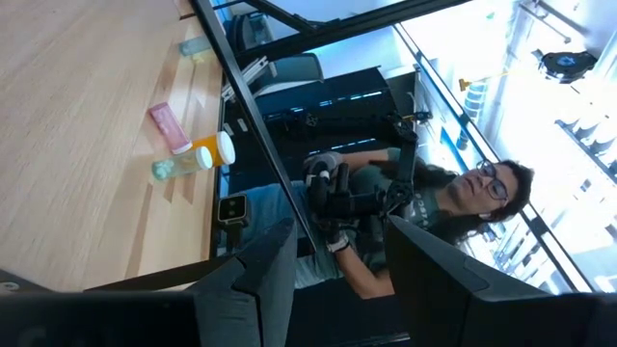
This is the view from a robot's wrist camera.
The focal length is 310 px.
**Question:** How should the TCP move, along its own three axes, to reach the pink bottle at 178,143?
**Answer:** The gripper should go 18.5 centimetres left, 4.3 centimetres down and 30.1 centimetres forward.

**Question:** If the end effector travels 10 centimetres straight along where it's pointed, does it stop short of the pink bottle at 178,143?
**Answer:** Yes

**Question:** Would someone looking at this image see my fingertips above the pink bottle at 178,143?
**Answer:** No.

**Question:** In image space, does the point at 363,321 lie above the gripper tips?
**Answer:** No.

